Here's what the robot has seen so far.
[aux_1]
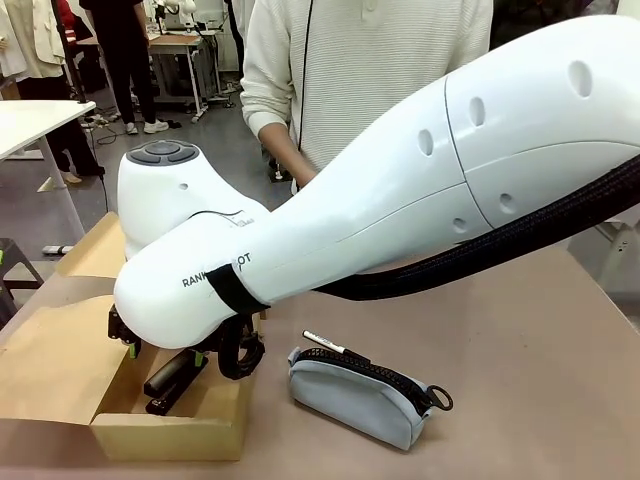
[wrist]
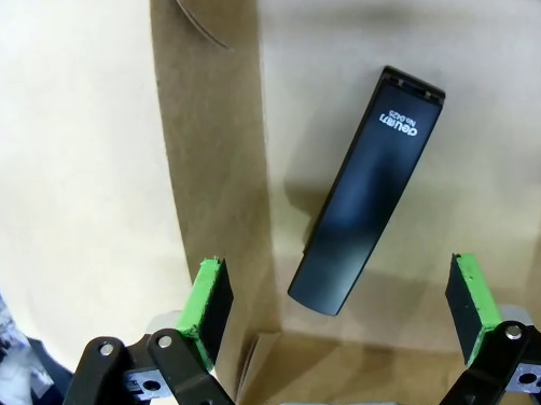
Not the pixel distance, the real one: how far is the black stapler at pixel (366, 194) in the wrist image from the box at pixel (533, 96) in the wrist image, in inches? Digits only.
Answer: 3.8
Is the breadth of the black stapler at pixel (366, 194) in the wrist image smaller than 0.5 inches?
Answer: no
